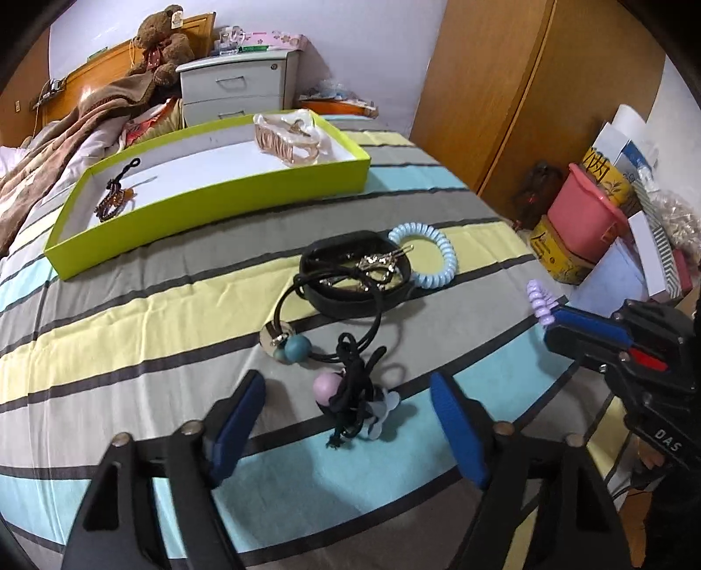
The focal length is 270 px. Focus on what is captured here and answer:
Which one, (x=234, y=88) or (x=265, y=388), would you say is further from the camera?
(x=234, y=88)

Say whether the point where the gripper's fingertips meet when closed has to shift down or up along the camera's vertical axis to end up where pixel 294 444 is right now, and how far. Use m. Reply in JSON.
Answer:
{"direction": "down", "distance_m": 0.029}

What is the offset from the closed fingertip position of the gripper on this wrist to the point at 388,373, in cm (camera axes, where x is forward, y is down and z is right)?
(0.2, 0.2, 2.2)

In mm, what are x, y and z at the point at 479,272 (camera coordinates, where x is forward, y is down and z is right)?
(185, -22, 100)

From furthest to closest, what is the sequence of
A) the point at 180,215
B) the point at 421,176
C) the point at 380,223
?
the point at 421,176
the point at 380,223
the point at 180,215

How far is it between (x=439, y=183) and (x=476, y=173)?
55.0 centimetres

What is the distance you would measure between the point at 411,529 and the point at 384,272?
0.448 feet

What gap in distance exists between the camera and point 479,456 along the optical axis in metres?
0.06

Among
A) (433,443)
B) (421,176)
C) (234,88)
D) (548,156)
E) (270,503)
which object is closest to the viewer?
(270,503)

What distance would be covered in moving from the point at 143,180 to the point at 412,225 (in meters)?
0.27

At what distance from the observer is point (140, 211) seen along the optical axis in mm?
131

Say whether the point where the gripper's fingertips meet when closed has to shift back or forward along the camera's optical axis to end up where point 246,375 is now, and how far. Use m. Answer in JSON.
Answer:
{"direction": "back", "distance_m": 0.027}

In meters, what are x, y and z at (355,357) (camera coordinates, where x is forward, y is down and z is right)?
(0.111, 0.023, 0.004)

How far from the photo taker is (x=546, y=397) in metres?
0.13

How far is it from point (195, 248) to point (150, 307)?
2.03 inches

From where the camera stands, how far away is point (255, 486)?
9.2 cm

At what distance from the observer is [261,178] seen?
163 millimetres

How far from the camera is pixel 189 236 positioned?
0.17 meters

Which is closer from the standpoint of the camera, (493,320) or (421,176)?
(493,320)

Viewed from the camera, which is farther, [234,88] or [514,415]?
[234,88]

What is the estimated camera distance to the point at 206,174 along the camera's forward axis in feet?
0.69

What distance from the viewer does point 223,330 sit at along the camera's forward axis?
0.13m

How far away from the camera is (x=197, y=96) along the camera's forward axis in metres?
0.63

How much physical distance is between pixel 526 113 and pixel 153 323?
31.77 inches

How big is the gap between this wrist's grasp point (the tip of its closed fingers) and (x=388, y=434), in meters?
0.04

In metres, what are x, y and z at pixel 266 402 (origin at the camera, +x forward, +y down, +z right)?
(0.115, 0.047, -0.037)
